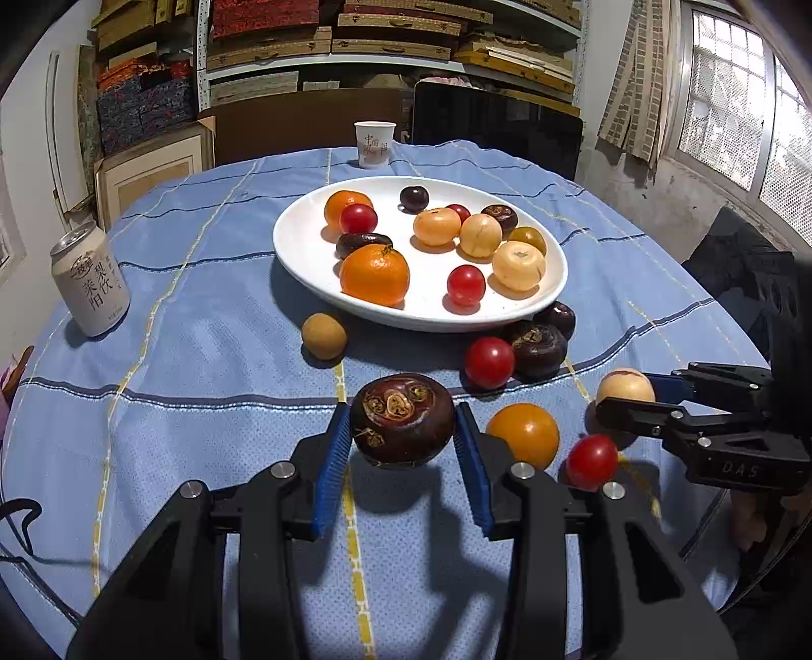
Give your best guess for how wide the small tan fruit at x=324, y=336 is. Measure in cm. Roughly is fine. The real width of the small tan fruit at x=324, y=336 is roughly 3 cm.
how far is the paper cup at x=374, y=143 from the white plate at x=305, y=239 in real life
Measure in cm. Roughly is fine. The segment joining the white plate and the paper cup has a length of 31 cm.
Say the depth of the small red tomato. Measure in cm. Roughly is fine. The estimated depth of the small red tomato from the camera is 12 cm.
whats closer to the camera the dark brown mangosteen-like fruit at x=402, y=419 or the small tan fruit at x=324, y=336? From the camera's viewpoint, the closer of the dark brown mangosteen-like fruit at x=402, y=419 and the small tan fruit at x=324, y=336 is the dark brown mangosteen-like fruit.
